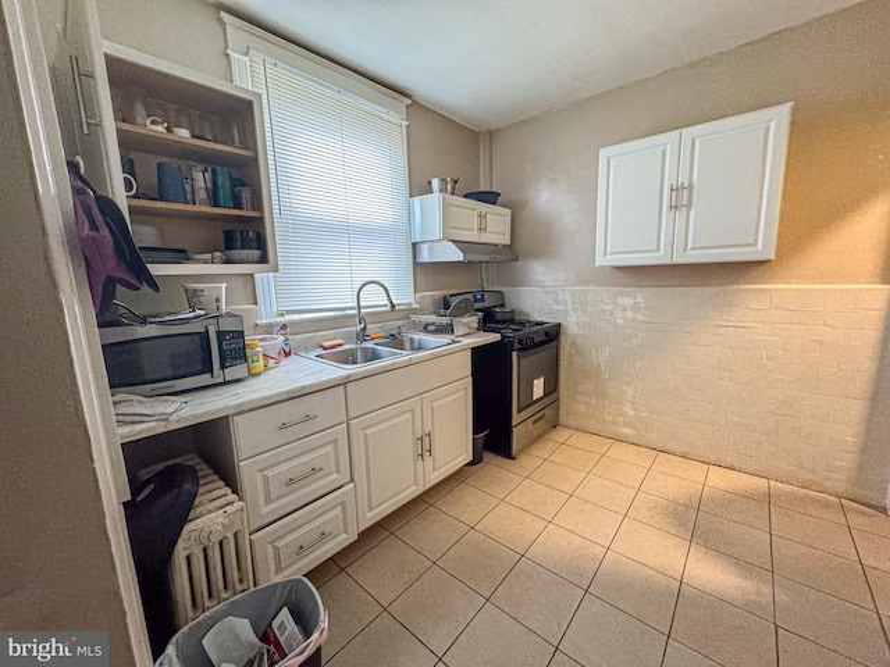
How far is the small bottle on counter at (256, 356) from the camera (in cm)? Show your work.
Edges: (253, 339), (257, 374)
True size: about 15.8 cm
Apparent size = sqrt((257 - 253)^2 + (374 - 339)^2) = 35 px
Focal length: about 360 px
Distance = focal length * true size / apparent size = 360 * 15.8 / 35 = 162.5 cm
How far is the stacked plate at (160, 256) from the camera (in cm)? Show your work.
Edges: (141, 254), (189, 256)
True size: about 19.0 cm
Apparent size = sqrt((189 - 141)^2 + (256 - 254)^2) = 48 px
Distance = focal length * true size / apparent size = 360 * 19.0 / 48 = 142.5 cm
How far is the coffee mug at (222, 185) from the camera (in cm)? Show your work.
Edges: (221, 167), (223, 207)
True size: about 17.9 cm
Apparent size = sqrt((223 - 221)^2 + (207 - 167)^2) = 40 px
Distance = focal length * true size / apparent size = 360 * 17.9 / 40 = 161.1 cm
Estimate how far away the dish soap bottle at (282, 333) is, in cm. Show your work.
Edges: (278, 313), (287, 357)
True size: about 25.1 cm
Apparent size = sqrt((287 - 278)^2 + (357 - 313)^2) = 45 px
Distance = focal length * true size / apparent size = 360 * 25.1 / 45 = 200.8 cm
